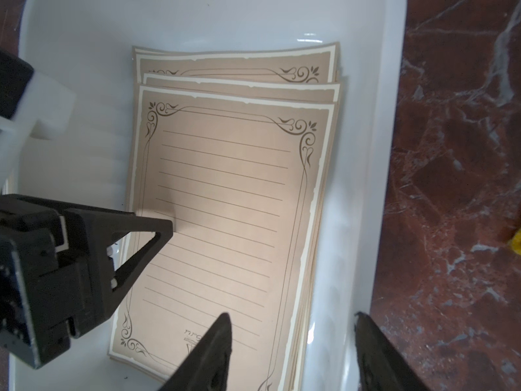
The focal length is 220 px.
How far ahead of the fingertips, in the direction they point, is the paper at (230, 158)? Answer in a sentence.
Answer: The paper at (230, 158) is 11.5 centimetres ahead.
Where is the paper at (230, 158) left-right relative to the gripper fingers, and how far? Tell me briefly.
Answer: Best guess: 5.3 centimetres left.
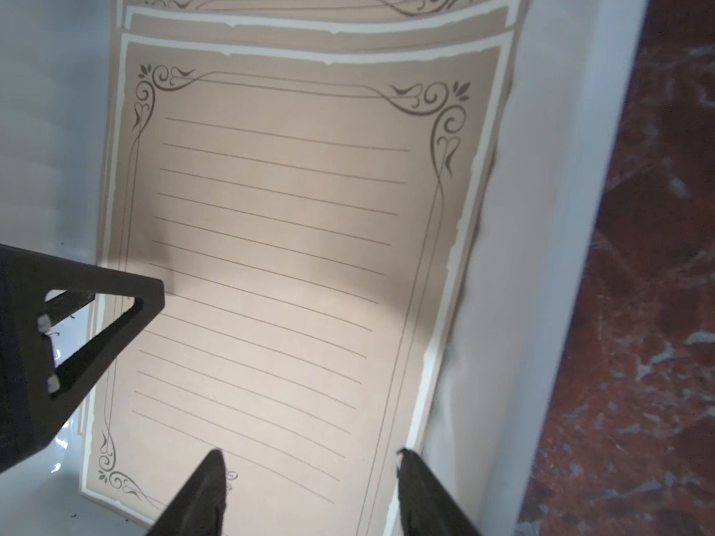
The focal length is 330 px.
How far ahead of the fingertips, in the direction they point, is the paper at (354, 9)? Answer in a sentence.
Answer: The paper at (354, 9) is 11.0 centimetres ahead.
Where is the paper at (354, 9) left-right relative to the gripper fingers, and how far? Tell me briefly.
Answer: Best guess: 1.8 centimetres right.
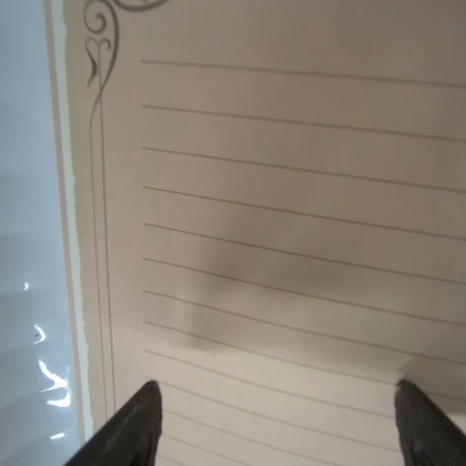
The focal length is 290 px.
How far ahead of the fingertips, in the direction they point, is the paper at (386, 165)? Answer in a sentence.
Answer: The paper is 1.7 centimetres ahead.
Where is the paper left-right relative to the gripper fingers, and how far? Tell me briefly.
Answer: Best guess: 2.9 centimetres right.
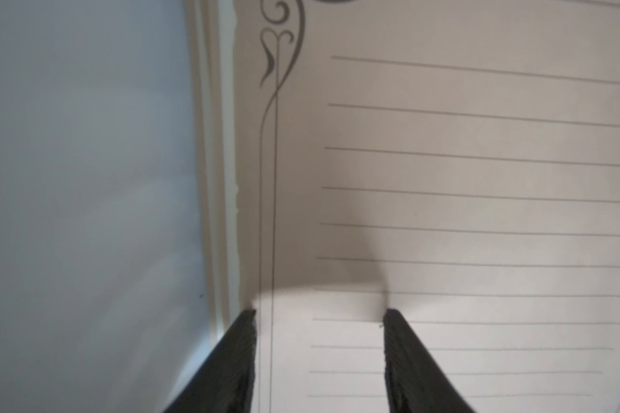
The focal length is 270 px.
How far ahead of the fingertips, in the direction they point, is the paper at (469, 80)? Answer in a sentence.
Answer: The paper is 1.8 centimetres ahead.
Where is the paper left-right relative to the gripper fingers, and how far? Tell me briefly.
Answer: Best guess: 4.3 centimetres right.
